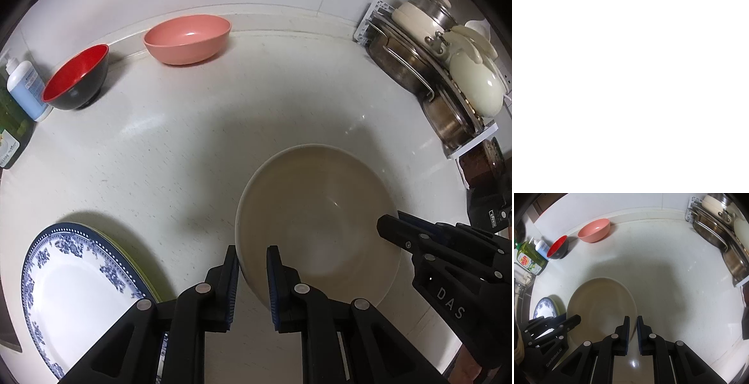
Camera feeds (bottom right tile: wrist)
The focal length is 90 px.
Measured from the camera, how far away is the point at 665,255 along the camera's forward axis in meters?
0.215

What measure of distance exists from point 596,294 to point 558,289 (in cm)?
19.4

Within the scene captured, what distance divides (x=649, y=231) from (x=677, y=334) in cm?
32.1

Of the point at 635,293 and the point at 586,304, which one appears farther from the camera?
the point at 635,293

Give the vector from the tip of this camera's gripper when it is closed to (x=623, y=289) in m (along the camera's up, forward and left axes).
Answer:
(0.042, 0.000, 0.014)

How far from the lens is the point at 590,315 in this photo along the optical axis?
0.156 metres

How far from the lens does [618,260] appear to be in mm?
224

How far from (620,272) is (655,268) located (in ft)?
0.274

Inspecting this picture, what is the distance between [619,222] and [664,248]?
0.790ft

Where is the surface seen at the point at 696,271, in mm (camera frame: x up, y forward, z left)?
(59, 191, -170)

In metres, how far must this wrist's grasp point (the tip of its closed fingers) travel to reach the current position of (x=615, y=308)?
0.046

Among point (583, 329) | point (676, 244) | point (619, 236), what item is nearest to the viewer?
point (583, 329)

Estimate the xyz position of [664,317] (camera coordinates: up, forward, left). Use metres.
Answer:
(-0.046, 0.166, -0.061)

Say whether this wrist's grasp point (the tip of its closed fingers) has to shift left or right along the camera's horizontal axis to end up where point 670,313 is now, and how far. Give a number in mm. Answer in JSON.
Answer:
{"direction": "right", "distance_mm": 73}

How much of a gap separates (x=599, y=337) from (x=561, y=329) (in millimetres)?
77

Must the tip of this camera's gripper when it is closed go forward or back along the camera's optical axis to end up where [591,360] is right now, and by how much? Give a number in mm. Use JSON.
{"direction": "back", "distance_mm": 78}

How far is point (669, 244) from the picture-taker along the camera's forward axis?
0.753 feet

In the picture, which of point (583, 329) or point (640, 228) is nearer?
point (583, 329)

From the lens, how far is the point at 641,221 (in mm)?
290

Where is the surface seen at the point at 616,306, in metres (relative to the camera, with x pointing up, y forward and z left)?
(-0.023, 0.159, 0.029)

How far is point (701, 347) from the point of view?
0.130 metres

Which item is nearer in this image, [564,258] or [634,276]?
[634,276]

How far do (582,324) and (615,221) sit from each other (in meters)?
0.391

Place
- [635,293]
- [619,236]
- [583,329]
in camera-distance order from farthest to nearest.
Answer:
[619,236] > [635,293] > [583,329]

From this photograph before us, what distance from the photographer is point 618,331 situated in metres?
0.085

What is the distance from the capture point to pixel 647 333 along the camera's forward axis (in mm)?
78

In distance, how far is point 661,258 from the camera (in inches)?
8.40
